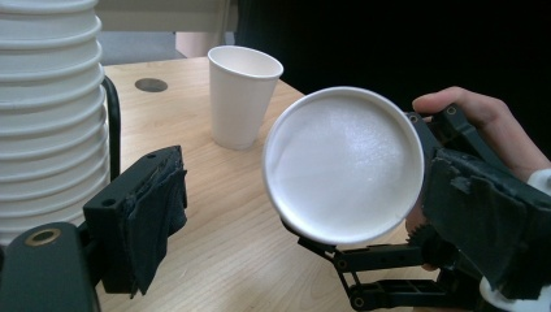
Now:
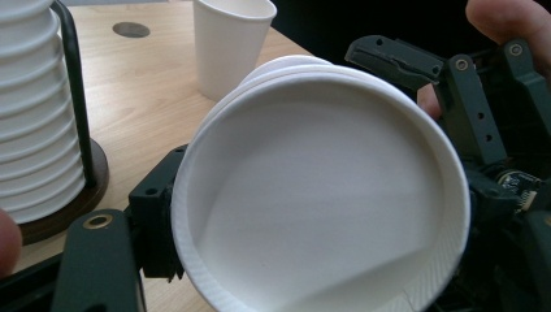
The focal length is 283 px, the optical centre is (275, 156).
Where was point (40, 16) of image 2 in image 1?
[93, 91]
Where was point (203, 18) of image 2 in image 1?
[218, 78]
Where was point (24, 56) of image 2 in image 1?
[78, 124]
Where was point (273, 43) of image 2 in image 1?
[281, 92]
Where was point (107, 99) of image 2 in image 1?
[129, 149]
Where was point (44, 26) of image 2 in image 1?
[95, 98]
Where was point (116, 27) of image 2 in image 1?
[138, 83]
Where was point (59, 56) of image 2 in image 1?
[102, 121]
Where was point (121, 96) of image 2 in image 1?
[142, 146]
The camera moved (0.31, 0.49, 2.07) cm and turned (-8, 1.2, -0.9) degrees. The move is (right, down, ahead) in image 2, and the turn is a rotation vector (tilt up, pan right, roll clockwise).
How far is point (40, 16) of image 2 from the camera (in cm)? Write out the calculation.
Same point in image 1: (93, 91)
Lens distortion: small
Corrected for the turn = (93, 91) rotated by (8, -1.2, 0.9) degrees = (78, 43)
Disparity in x = 78 - 40 = 38 px
Pixels from centre = 78 - 275 = -197 px
Depth = (focal length * move right - pixels from centre * move ahead) / disparity = (283 * 0.31 - (-197) * 2.07) / 38 = (87.73 - (-407.79)) / 38 = 495.52 / 38 = 13.0 cm
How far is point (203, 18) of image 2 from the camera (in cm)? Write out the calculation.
Same point in image 1: (218, 78)
Lens distortion: small
Corrected for the turn = (218, 78) rotated by (8, -1.2, 0.9) degrees = (210, 32)
Disparity in y = 32 - 18 = 14 px
Pixels from centre = 32 - 156 = -124 px
Depth = (focal length * move down - pixels from centre * move ahead) / disparity = (283 * 0.49 - (-124) * 2.07) / 14 = (138.67 - (-256.68)) / 14 = 395.35 / 14 = 28.2 cm
